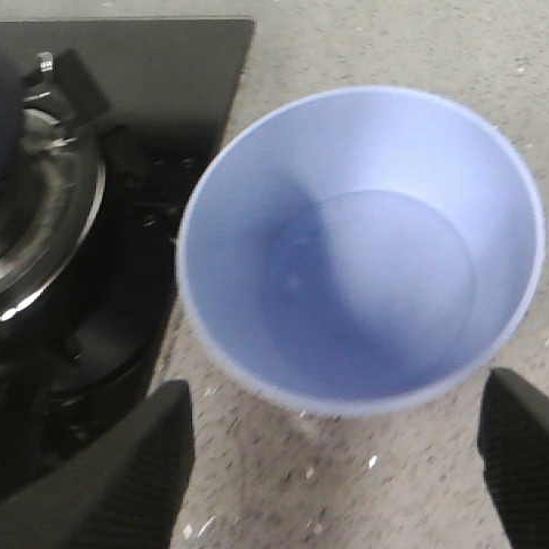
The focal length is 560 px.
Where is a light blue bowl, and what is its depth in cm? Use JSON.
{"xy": [361, 246], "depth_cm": 29.0}
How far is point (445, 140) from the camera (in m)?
0.26
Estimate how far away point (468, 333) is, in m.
0.25
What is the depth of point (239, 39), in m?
0.39
